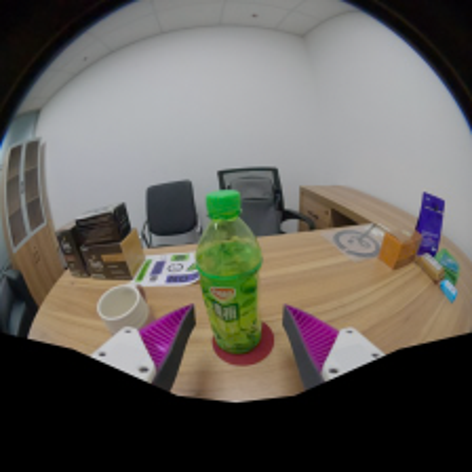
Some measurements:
[INFO] the bottle near (230, 270) physical width (cm): 5.2
[INFO] measured depth of the bottle near (230, 270) (cm): 15.2
[INFO] the white cup near (123, 304) camera distance (cm): 23.8
